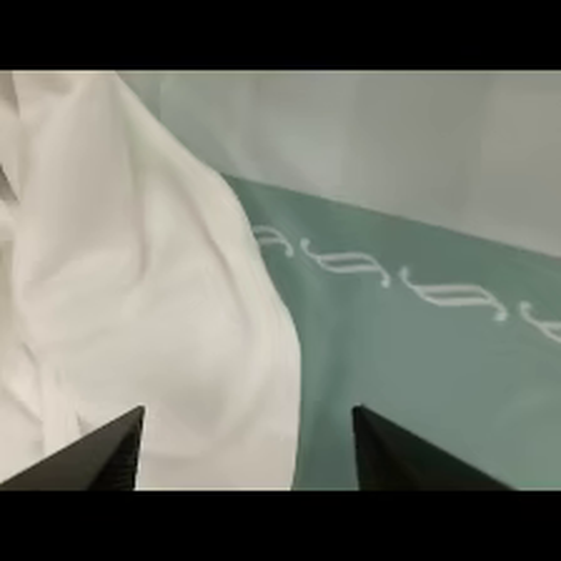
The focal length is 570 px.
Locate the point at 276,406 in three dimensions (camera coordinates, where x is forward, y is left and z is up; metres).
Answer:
(0.231, -0.013, -0.038)

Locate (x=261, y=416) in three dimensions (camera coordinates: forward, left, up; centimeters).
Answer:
(23.7, -0.7, -4.3)

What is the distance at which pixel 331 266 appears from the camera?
19.4 centimetres

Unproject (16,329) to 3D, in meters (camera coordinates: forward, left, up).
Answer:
(0.305, 0.120, -0.009)

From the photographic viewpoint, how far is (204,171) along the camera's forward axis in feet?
0.70

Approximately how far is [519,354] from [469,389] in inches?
0.76

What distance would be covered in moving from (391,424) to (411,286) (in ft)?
0.14

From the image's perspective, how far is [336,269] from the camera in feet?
0.63

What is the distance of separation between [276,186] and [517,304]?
0.09m

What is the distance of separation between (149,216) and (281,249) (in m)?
0.06

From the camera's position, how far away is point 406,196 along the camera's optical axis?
0.17m

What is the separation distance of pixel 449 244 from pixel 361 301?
0.113 ft

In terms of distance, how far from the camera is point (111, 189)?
9.66 inches

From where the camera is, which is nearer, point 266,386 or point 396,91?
point 396,91

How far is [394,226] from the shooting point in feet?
0.59

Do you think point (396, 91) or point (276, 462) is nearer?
point (396, 91)

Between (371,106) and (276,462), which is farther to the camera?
(276,462)

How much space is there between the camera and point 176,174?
0.22m

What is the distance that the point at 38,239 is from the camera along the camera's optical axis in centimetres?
27.4

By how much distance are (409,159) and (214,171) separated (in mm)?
73

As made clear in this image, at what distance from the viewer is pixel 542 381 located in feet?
0.55
